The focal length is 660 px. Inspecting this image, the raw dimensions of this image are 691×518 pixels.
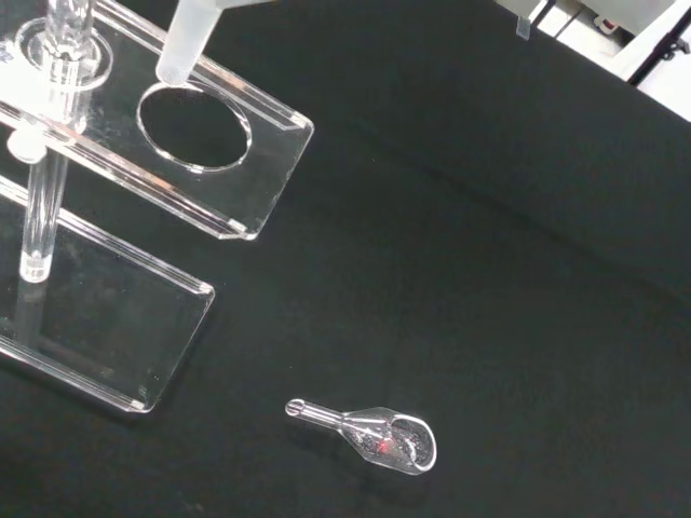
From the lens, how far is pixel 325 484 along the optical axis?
41.8cm

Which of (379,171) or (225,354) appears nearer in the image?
(225,354)

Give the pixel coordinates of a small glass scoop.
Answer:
[378,435]

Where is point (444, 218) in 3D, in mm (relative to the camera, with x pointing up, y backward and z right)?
(37, -587, 85)

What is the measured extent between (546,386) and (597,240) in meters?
0.202

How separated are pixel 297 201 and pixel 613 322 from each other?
32.1 cm

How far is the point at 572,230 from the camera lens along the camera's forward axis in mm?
663

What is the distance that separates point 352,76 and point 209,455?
1.264ft

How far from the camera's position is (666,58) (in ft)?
3.655

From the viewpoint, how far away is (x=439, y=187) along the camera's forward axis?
0.607 metres

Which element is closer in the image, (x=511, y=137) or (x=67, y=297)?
(x=67, y=297)

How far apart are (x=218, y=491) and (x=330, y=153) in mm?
295

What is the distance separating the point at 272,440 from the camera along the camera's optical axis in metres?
0.416

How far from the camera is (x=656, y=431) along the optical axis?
57.3 centimetres

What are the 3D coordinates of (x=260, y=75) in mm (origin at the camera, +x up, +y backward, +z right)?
(161, -575, -76)

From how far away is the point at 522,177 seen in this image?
669mm

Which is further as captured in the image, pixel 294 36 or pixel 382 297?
pixel 294 36

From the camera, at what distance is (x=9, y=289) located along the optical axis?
39.0 centimetres
